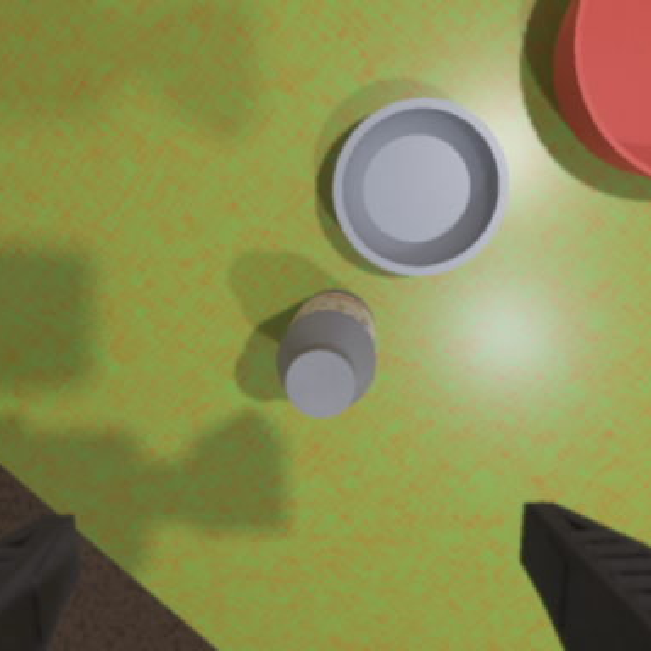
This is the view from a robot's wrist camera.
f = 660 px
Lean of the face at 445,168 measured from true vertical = 90°
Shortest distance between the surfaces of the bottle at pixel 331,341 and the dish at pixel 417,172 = 25 mm
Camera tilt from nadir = 12°
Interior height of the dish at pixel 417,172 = 30 mm
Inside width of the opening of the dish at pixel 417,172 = 80 mm
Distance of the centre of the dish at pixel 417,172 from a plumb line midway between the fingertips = 75 mm
